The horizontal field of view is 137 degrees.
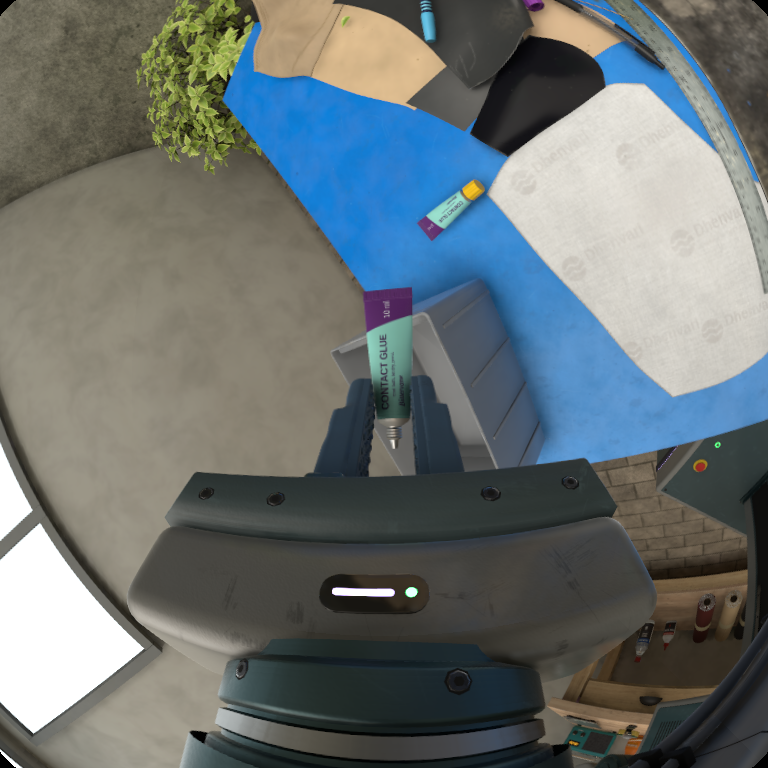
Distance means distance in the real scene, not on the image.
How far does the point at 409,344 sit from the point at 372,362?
0.021m

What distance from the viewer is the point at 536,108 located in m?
0.186

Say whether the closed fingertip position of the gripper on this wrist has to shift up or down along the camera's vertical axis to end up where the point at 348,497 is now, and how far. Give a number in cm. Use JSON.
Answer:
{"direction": "down", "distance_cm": 2.1}

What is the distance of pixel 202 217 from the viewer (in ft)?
3.565

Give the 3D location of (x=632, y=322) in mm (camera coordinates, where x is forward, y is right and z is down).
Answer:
(243, 242, -60)

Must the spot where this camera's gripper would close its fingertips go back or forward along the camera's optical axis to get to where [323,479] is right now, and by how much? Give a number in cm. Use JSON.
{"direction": "back", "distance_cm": 8.7}

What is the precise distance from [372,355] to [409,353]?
19 millimetres

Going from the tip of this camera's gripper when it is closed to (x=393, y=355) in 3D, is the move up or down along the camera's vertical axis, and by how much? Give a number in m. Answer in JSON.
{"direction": "up", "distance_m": 0.020}

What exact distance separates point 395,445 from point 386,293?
0.271 ft

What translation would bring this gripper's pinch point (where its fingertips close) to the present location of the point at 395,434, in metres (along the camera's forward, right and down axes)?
(-0.005, 0.001, 0.020)

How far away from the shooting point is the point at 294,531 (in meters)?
0.062

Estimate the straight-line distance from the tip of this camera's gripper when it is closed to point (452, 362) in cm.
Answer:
11.4

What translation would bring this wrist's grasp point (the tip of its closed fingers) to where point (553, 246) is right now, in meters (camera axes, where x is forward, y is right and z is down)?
(0.096, 0.159, -0.138)

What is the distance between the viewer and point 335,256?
143.7 centimetres

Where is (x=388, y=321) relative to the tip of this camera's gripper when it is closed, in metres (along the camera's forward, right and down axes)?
(0.005, -0.002, -0.038)

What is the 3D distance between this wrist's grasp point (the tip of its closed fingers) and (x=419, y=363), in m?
0.291

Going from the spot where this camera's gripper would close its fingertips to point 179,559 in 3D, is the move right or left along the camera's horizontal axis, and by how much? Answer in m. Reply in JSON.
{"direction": "left", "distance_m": 0.048}

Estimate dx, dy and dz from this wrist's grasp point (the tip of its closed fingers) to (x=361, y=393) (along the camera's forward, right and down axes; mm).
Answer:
(-19, -14, -1)

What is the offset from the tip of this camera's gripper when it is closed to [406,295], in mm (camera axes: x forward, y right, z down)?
(8, 8, -54)

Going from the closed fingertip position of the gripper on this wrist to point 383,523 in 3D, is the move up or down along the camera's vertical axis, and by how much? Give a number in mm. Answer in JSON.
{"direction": "down", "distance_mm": 24}
